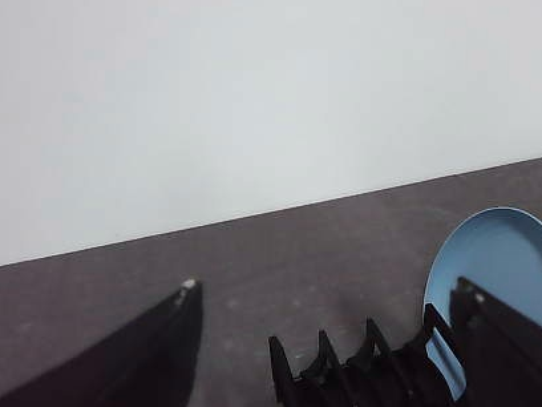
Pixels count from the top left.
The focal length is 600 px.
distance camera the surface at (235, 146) 90 centimeters
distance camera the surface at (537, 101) 96 centimeters
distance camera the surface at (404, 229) 88 centimeters
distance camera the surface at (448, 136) 96 centimeters
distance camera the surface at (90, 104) 83 centimeters
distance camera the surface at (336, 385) 62 centimeters
